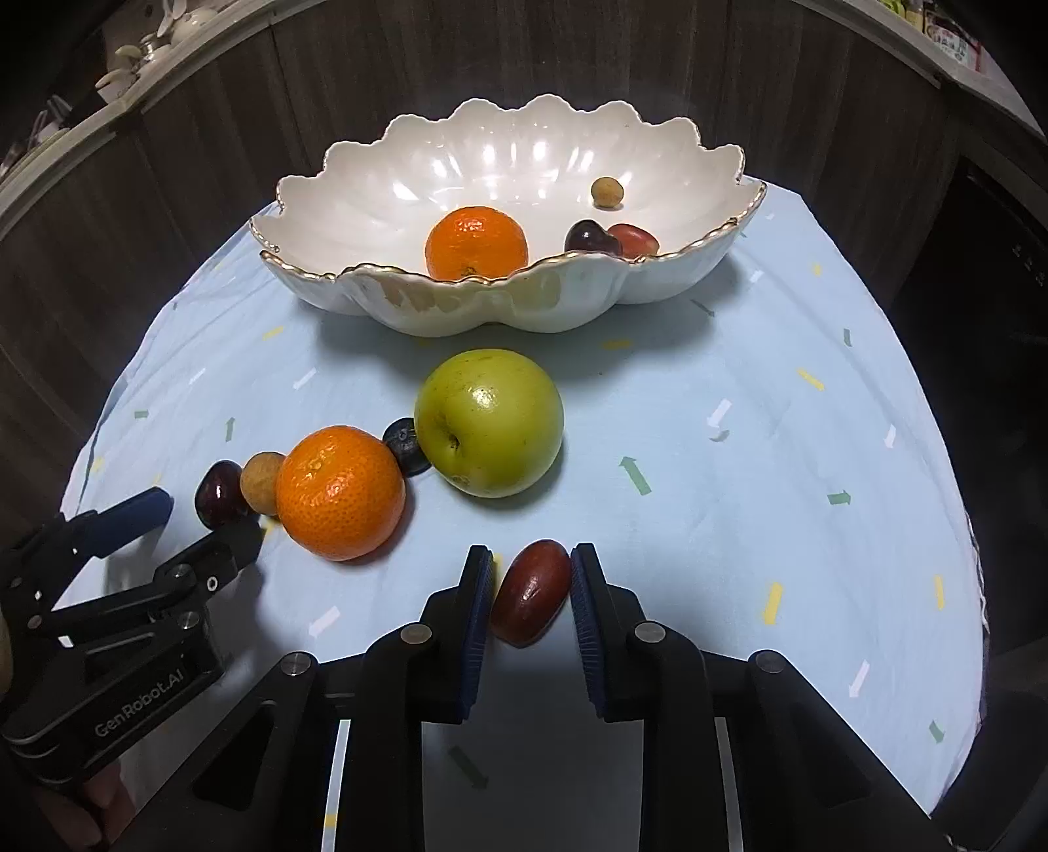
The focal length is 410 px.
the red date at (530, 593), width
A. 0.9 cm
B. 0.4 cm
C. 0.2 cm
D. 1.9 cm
D.

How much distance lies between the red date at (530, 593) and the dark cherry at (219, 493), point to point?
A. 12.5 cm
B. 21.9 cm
A.

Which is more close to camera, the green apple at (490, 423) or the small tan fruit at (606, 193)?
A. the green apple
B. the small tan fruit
A.

